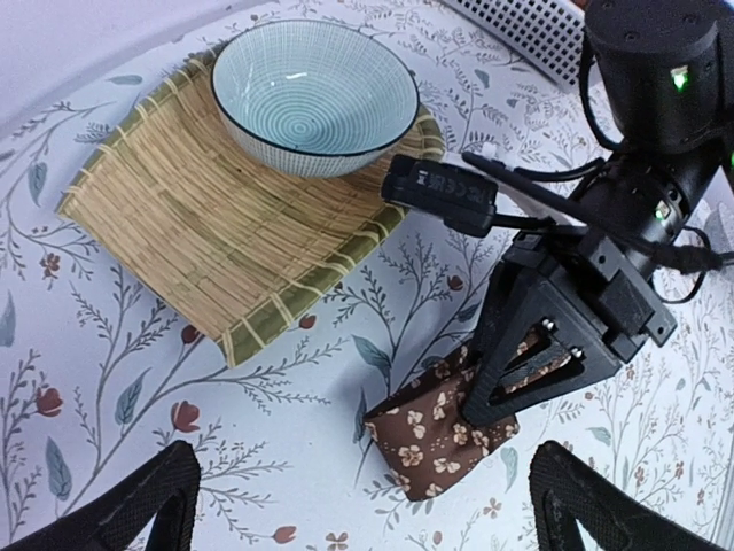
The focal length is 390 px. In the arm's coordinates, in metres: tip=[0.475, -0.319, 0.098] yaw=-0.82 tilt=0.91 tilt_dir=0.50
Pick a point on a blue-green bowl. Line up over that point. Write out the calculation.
Blue-green bowl: at (314, 98)
Spot straight below the gripper: (306, 453)
Gap right in the image ≈ -0.013 m (measured in the arm's xy plane; from this camera angle, the point appears right of the landing spot)
Gap up in the image ≈ 0.201 m
Image right, in the arm's axes = (cos(yaw), sin(yaw)) = (cos(-0.82), sin(-0.82)) = (0.682, -0.731)
Image up, in the arm's axes = (-sin(yaw), cos(yaw)) = (0.731, 0.682)
Move = gap right × image right + gap up × image up = -0.013 × (0.682, -0.731) + 0.201 × (0.731, 0.682) = (0.138, 0.147) m
New position = tip + move = (0.475, -0.319) + (0.138, 0.147) = (0.613, -0.172) m
Distance to move = √(0.138² + 0.147²) = 0.202 m
Lined up before the move (within 0.02 m)? 0.202 ≥ 0.02, so no
